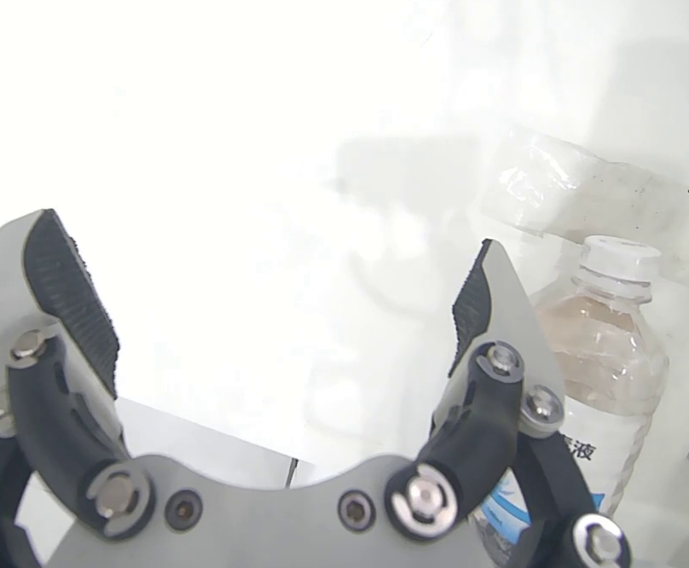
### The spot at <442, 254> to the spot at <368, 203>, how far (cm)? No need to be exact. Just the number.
5

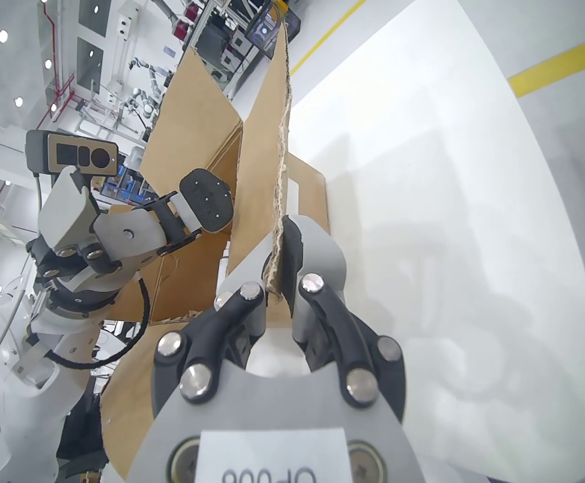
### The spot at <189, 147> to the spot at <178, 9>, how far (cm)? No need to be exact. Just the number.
433

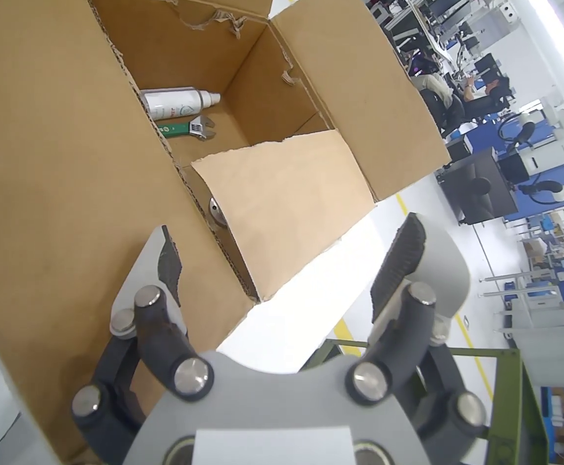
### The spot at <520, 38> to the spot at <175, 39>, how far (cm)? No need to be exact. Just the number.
662

